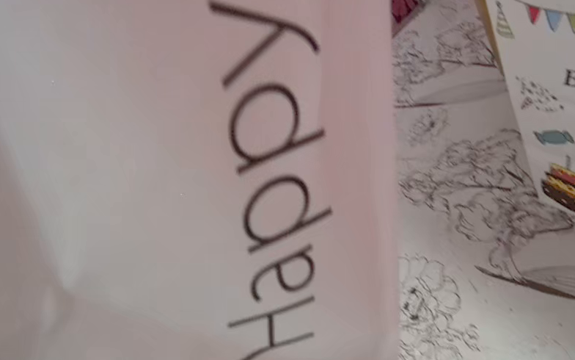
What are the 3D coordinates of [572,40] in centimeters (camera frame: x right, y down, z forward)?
(18.3, -8.2, 31.7)

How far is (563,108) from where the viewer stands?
366mm

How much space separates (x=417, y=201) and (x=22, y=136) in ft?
1.74

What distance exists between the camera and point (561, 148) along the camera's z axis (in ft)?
1.32

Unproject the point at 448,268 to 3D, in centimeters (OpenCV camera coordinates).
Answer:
(16.4, 8.5, 48.9)

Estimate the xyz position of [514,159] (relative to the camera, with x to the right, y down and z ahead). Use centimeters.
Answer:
(24.9, -1.9, 53.3)

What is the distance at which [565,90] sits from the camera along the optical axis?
1.146ft

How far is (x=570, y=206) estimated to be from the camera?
1.469 feet

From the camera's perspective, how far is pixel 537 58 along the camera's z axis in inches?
13.88

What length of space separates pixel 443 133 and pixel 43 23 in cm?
59.4

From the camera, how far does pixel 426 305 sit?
475 millimetres

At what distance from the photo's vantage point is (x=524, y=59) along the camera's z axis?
0.36 meters

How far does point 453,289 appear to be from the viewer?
471mm

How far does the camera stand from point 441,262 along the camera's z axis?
497 millimetres
